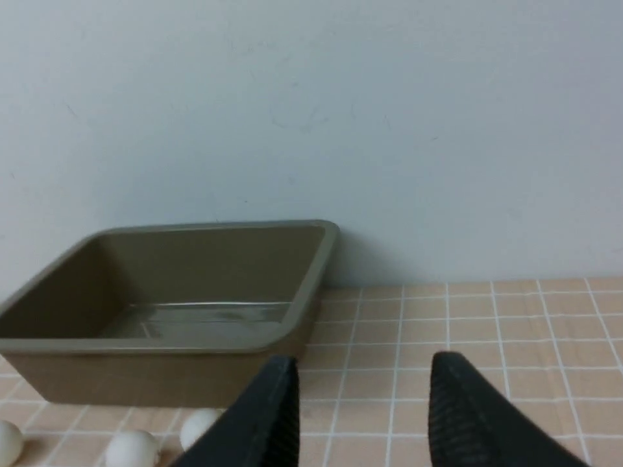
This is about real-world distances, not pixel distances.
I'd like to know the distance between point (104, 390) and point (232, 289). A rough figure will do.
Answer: 7 inches
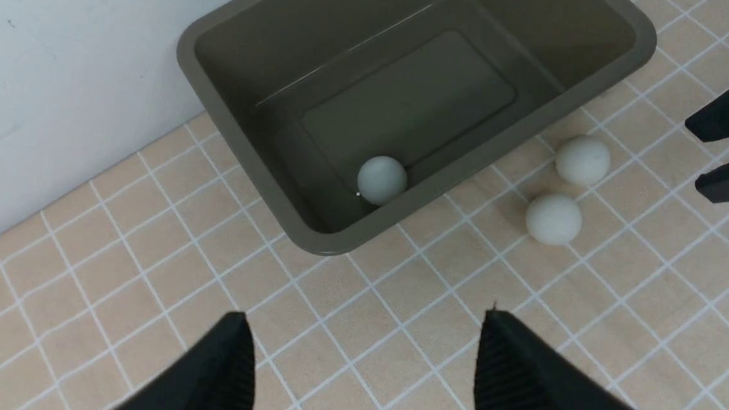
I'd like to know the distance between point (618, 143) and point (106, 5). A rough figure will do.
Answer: 16 inches
